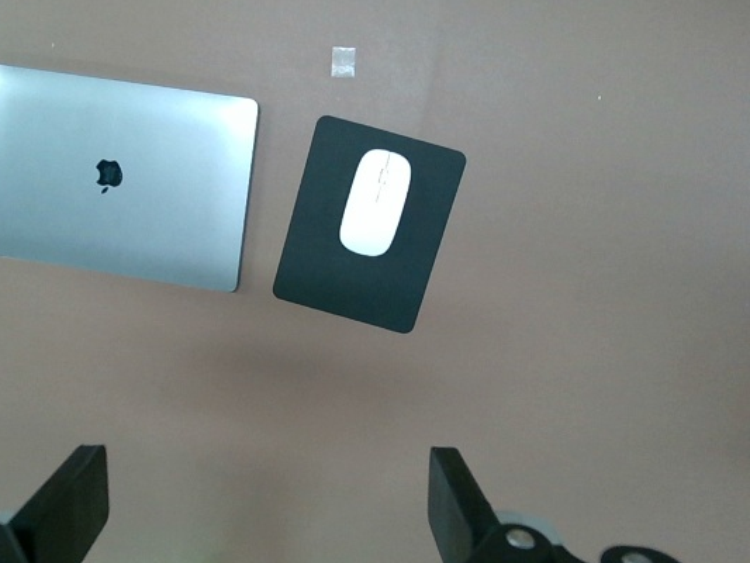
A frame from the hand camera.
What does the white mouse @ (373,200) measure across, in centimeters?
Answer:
Something like 5.9 centimeters.
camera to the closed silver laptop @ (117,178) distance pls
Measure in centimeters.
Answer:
That's 58.7 centimeters.
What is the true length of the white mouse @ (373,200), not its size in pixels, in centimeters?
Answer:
About 11.4 centimeters.
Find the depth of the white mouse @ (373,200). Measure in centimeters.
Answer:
Roughly 58.5 centimeters.
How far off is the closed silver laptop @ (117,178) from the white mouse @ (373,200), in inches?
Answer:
About 10.9 inches apart.
